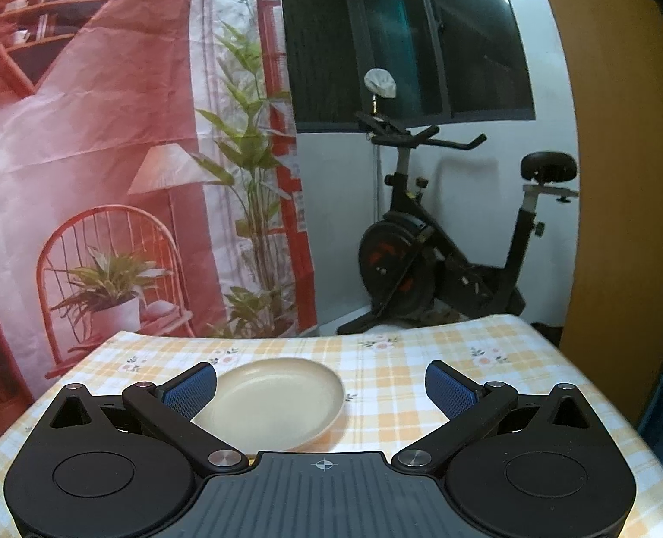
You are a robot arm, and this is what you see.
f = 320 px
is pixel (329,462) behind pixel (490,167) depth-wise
No.
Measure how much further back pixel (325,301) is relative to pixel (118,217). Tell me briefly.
Pixel (325,301) sits 98.7 centimetres further back.
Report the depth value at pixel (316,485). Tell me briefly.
About 4.8 centimetres.
